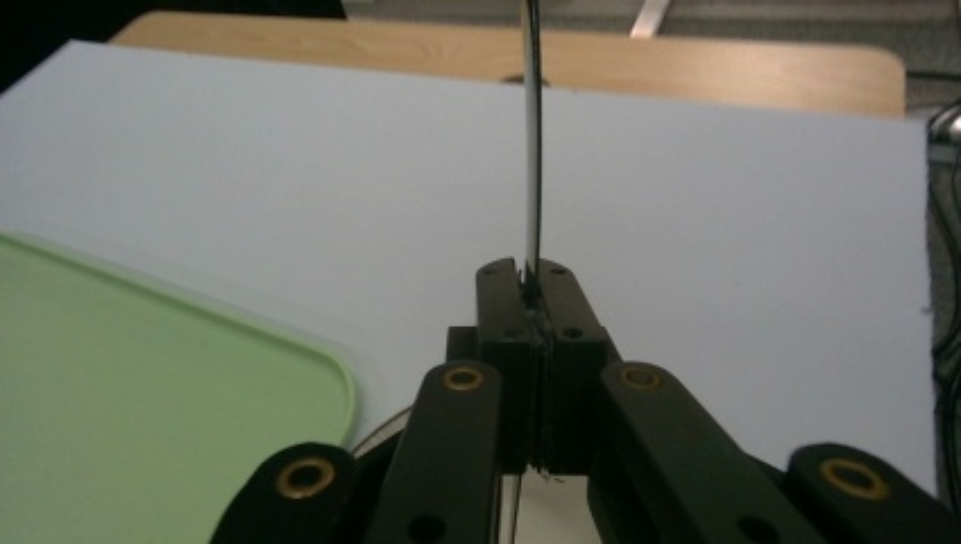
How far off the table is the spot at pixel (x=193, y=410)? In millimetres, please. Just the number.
0
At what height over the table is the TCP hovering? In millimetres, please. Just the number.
131
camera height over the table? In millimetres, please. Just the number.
229
